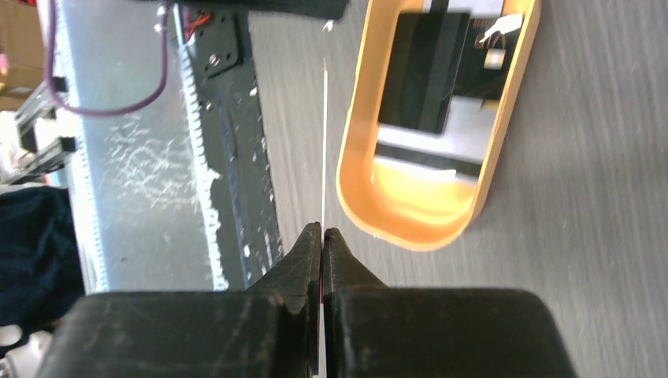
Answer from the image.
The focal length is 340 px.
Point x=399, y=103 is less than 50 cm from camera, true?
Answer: Yes
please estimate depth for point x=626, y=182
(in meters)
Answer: 0.193 m
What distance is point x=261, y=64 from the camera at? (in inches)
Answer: 13.9 in
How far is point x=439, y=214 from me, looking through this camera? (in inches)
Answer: 10.0 in
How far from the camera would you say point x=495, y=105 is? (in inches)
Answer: 8.8 in
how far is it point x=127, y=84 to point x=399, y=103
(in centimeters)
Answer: 45.4 cm
